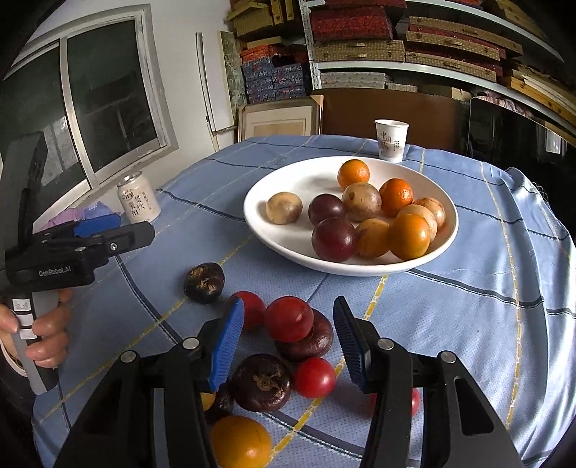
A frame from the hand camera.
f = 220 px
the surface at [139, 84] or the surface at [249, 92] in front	surface at [139, 84]
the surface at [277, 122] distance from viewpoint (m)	1.312
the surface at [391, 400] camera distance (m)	0.048
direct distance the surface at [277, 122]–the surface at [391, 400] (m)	1.536
